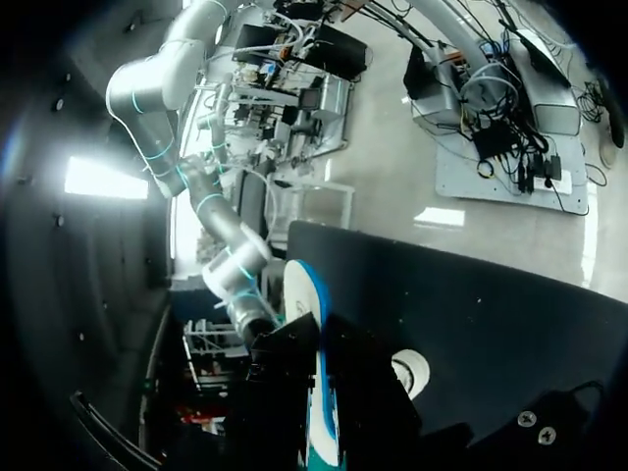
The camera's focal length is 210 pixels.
Q: Which has the lower depth value, the spot at pixel (397, 172) or the spot at pixel (372, 108)?
A: the spot at pixel (397, 172)
Q: Find which of the spot at pixel (392, 92) and the spot at pixel (202, 374) lies farther from the camera.
A: the spot at pixel (202, 374)
Q: Which is further into the scene, the spot at pixel (401, 123) or the spot at pixel (364, 93)?
A: the spot at pixel (364, 93)
Q: Could you check if the spot at pixel (458, 119) is closer to the camera than 1 foot?
A: no
Q: The spot at pixel (202, 374) is how far from the spot at pixel (392, 92)?
A: 16.7 feet
